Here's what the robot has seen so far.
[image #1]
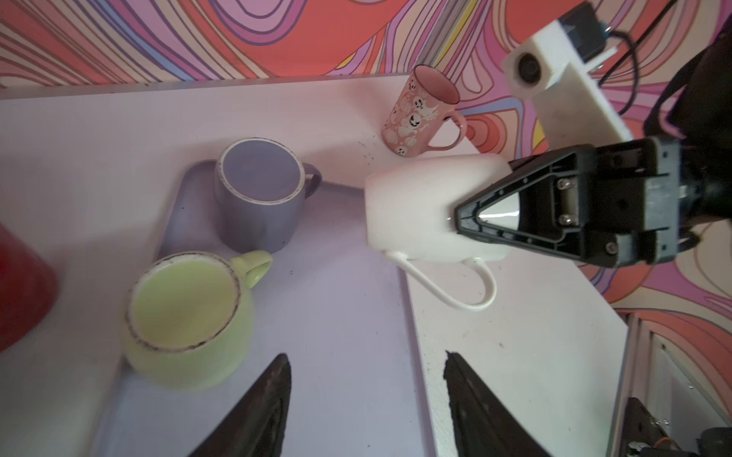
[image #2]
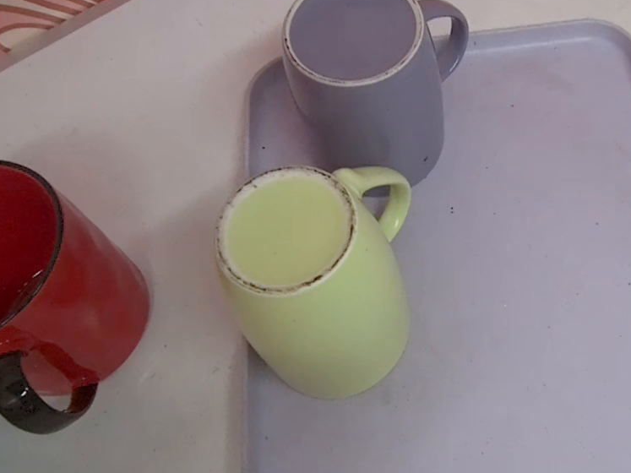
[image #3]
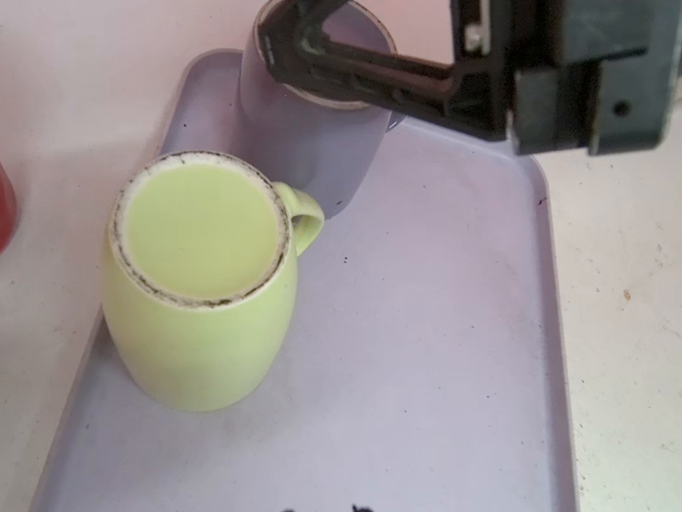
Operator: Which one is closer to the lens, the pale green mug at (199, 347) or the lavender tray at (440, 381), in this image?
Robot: the pale green mug
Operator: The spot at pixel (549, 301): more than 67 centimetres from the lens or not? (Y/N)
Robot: N
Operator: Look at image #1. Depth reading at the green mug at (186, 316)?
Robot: 14.7 centimetres
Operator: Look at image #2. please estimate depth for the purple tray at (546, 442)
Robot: 27.3 centimetres
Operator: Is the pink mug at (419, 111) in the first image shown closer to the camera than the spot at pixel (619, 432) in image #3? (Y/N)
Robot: N
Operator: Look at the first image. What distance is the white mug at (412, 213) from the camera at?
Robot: 17.8 centimetres
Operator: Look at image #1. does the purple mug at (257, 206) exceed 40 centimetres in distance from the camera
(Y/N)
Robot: N
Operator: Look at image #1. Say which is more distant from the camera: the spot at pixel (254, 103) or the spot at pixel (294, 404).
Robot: the spot at pixel (254, 103)
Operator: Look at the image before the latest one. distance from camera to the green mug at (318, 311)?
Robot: 24.4 centimetres
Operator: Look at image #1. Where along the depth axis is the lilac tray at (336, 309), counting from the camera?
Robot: 28.9 centimetres
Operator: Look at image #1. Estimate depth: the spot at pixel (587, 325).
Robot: 45.9 centimetres
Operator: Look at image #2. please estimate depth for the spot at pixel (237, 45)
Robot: 45.1 centimetres
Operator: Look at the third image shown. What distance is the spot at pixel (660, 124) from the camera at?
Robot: 9.3 centimetres
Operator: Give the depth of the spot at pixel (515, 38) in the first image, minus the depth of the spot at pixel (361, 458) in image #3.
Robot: 31.4 centimetres
